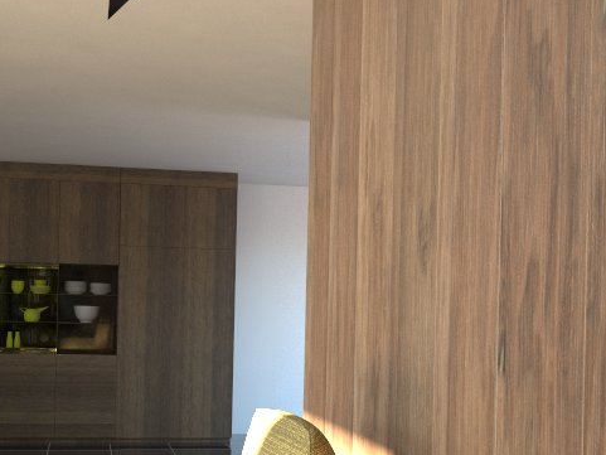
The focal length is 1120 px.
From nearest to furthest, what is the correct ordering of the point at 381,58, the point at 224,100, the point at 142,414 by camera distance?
1. the point at 381,58
2. the point at 224,100
3. the point at 142,414

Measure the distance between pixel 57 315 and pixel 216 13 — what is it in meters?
6.49

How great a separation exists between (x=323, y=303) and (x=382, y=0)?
0.83 meters

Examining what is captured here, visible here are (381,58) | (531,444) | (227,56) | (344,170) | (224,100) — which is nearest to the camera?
(531,444)

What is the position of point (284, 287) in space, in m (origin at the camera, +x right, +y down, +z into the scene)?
(-0.20, 0.66, 12.13)

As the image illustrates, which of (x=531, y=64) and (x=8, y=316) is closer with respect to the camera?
(x=531, y=64)

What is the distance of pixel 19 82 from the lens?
278 inches

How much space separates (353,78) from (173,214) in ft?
28.1

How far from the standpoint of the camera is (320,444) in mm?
1879

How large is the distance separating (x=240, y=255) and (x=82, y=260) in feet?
6.16

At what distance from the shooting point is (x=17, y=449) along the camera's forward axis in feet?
33.5

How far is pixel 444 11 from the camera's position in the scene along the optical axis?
197 centimetres

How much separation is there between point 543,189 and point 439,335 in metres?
0.48

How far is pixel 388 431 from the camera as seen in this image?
7.21 feet

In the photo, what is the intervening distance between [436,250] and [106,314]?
10.0m

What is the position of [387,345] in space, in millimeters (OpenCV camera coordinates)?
(170, 238, 2235)

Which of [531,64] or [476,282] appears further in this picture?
[476,282]

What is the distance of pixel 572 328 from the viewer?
138 cm

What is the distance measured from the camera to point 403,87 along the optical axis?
2.20 meters

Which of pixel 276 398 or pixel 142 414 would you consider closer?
pixel 142 414

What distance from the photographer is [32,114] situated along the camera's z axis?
818 centimetres

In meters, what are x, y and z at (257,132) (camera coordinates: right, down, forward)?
(-0.35, -0.73, 8.74)

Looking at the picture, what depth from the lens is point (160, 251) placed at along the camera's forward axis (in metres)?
11.0
